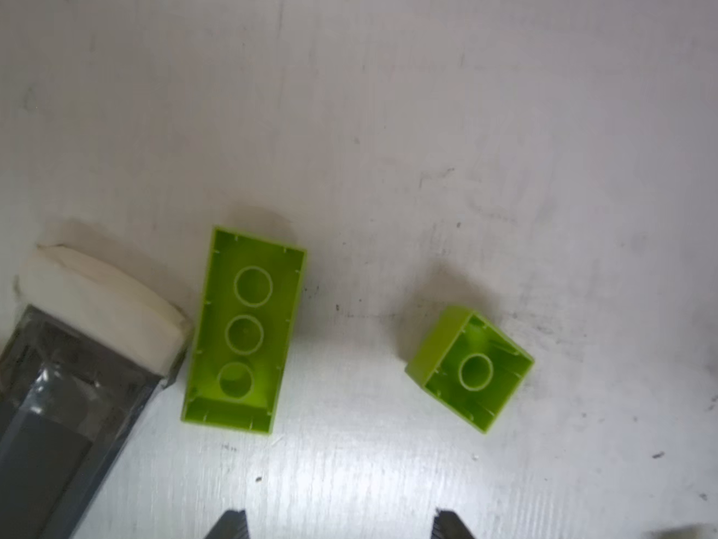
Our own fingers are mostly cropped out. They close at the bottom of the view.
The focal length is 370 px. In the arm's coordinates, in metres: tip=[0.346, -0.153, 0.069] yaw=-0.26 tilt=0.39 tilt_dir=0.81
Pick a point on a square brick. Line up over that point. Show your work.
Square brick: pixel (470, 370)
Going straight down, the gripper lands at: (314, 439)
Offset right in the picture: about 0.054 m
Offset up in the picture: about 0.029 m
Picture right, in the arm's axes = (cos(yaw), sin(yaw)) = (cos(-0.26), sin(-0.26)) = (0.966, -0.257)
Picture up, in the arm's axes = (-sin(yaw), cos(yaw)) = (0.257, 0.966)
Move = offset right * picture right + offset up * picture up = 0.054 * (0.966, -0.257) + 0.029 * (0.257, 0.966) = (0.060, 0.014) m
New position = tip + move = (0.346, -0.153) + (0.060, 0.014) = (0.406, -0.139) m
Length of the move = sqrt(0.060^2 + 0.014^2) = 0.062 m
Lined up before the move (within 0.02 m)? 0.062 >= 0.02, so no
